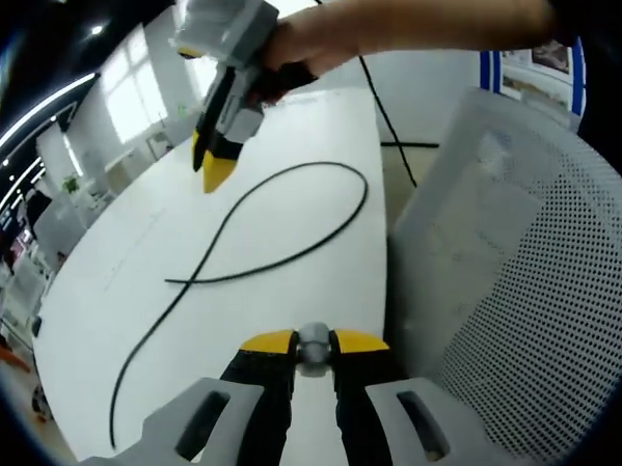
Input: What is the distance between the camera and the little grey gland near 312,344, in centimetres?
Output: 10.7 cm
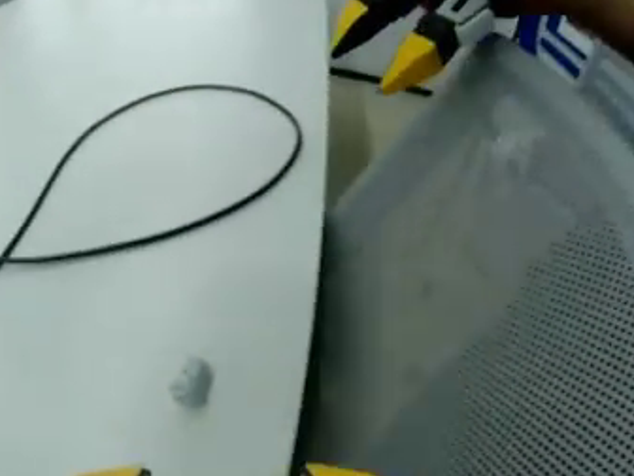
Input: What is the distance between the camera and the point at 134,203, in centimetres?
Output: 36.7 cm
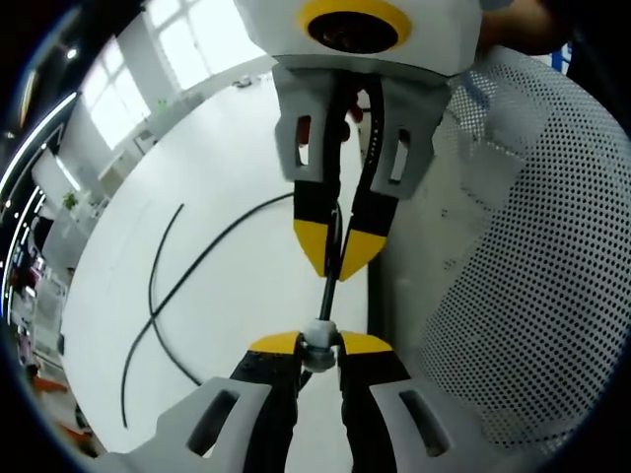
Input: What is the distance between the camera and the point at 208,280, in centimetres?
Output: 25.1 cm
